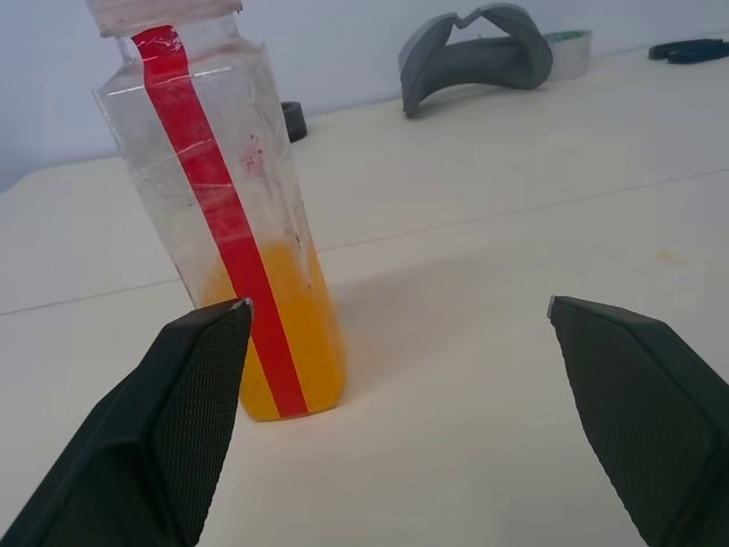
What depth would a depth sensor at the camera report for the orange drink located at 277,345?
16.7 centimeters

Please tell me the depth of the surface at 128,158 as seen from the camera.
12.6 centimeters

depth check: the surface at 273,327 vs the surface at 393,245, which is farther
The surface at 393,245

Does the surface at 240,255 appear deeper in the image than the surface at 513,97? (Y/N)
N

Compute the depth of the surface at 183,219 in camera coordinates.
13.7 centimeters

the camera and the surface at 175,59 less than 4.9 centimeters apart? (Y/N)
N

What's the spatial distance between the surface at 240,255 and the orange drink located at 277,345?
3.9 centimeters

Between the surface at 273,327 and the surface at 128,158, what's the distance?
7.3 centimeters

